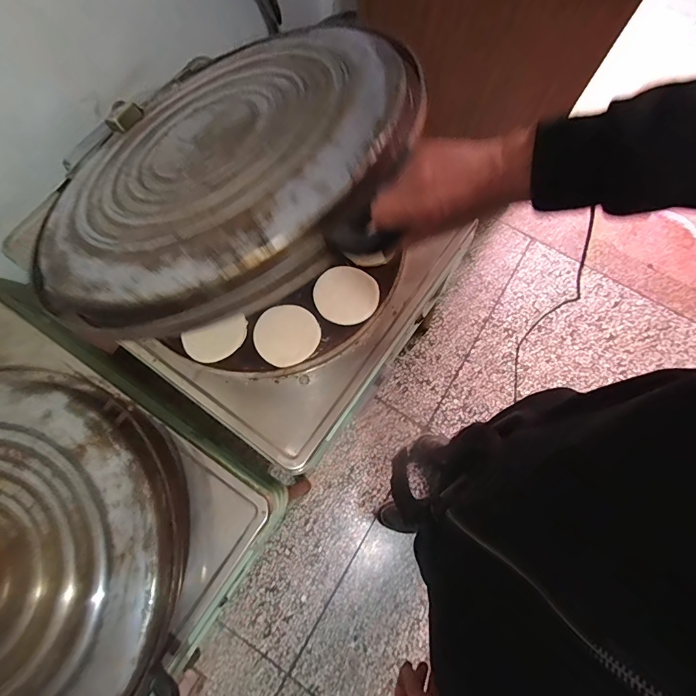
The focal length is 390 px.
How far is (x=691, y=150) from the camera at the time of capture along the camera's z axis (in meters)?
0.312

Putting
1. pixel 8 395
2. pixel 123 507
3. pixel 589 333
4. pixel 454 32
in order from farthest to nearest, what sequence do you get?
pixel 589 333 → pixel 454 32 → pixel 8 395 → pixel 123 507

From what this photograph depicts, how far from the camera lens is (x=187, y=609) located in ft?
2.218

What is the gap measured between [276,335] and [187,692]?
4.119 feet

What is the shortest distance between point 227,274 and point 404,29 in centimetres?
77.2

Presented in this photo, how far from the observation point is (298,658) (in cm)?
123.3

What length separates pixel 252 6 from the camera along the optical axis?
1.138 metres

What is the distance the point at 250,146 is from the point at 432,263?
1.535 ft

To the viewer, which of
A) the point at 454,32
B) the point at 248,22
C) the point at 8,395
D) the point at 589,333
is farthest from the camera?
the point at 589,333

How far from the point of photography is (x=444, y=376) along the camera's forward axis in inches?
56.56

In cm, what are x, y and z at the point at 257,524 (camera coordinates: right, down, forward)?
(-15.8, 30.8, 68.7)

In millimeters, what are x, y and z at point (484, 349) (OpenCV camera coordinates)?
(506, 6, 1457)

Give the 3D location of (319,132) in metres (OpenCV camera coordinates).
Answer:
(-0.035, -0.259, 0.474)

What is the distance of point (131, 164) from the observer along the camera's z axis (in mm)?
609

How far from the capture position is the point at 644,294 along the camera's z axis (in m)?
1.509

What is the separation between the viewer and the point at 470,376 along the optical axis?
143.8cm

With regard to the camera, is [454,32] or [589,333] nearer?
[454,32]

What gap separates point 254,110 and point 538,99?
0.883 metres

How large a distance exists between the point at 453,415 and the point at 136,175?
1178 mm

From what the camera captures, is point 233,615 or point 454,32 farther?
point 233,615

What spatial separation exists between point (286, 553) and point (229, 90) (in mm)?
1273

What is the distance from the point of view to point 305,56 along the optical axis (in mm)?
591

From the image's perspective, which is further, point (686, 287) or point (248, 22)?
point (686, 287)
